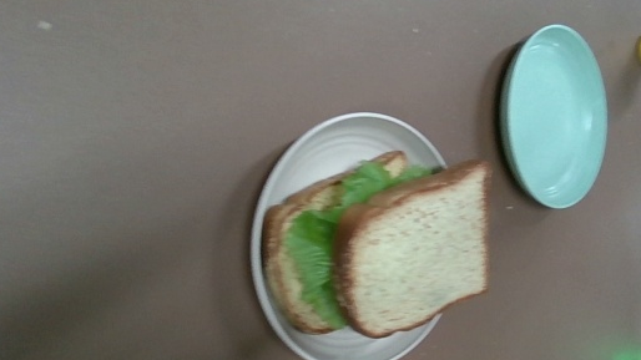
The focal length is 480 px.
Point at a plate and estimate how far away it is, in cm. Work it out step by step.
Position in the image: (554, 92)
Endpoints: (553, 25), (553, 207)
Size in pixels = 207 − 25 = 182 px
Real size ≈ 19.6 cm
Distance = focal length × real size / size in pixels = 480 × 19.6 / 182 = 51.7 cm
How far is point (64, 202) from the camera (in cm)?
26.5
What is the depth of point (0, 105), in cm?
24.4
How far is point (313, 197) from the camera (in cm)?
34.1
